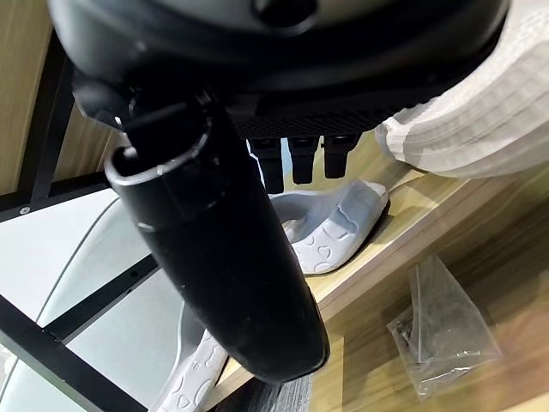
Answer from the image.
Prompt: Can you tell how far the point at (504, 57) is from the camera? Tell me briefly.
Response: 9.5 centimetres from the camera.

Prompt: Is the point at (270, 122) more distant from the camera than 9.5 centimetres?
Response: no

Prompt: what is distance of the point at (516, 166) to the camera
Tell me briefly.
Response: 11.0 centimetres or so.

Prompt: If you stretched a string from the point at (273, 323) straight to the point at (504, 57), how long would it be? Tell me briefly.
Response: Close to 12.6 centimetres.

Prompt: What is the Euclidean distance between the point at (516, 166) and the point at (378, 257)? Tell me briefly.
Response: It's about 7.9 centimetres.

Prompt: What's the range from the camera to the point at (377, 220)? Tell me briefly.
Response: Approximately 16.9 centimetres.

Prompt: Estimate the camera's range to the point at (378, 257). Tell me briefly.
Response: The point at (378, 257) sits about 16.0 centimetres away.

